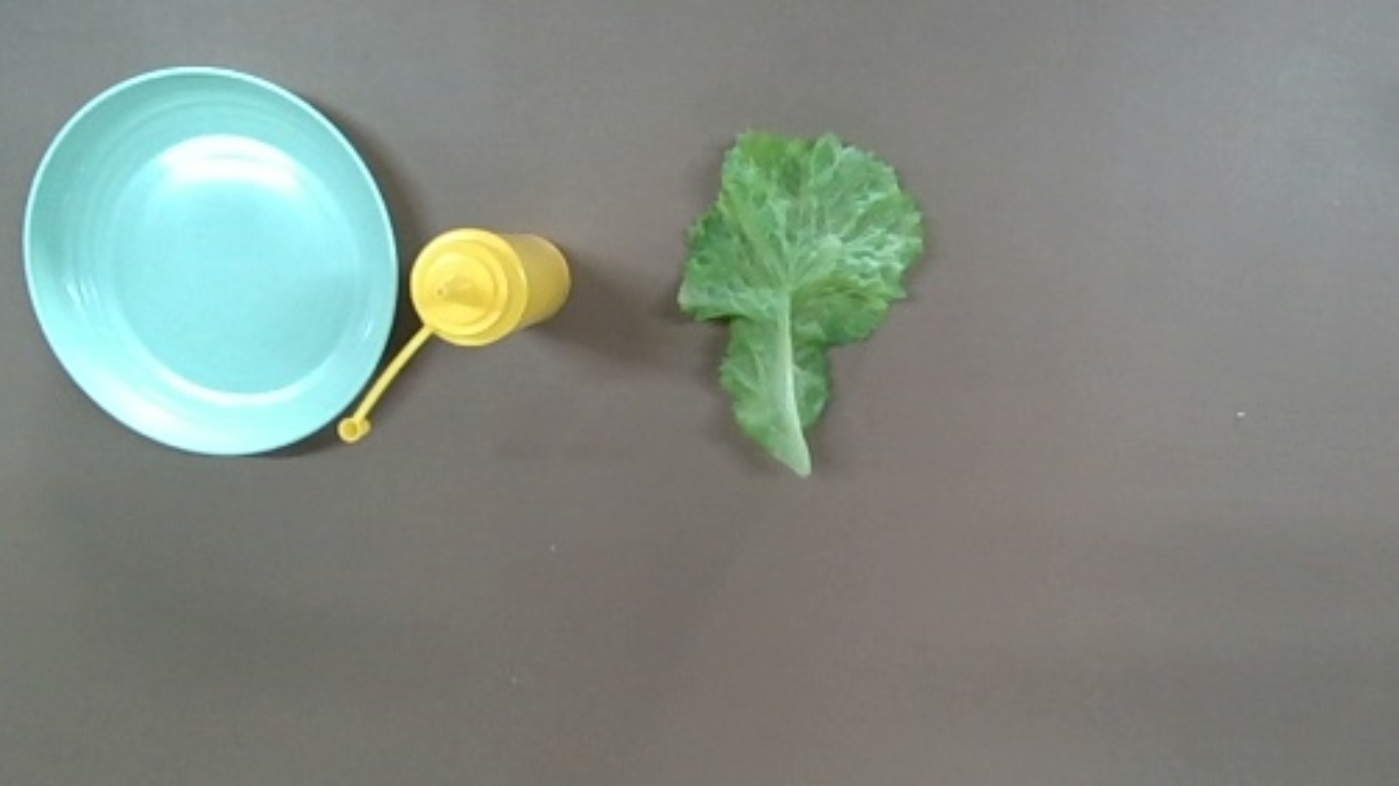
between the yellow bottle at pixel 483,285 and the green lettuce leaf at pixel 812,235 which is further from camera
That would be the green lettuce leaf.
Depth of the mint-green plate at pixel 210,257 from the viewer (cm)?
The camera is 57.9 centimeters from the mint-green plate at pixel 210,257.
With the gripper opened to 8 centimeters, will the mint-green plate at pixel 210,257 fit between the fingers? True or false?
False
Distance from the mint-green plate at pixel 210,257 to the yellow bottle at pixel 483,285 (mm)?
238 millimeters
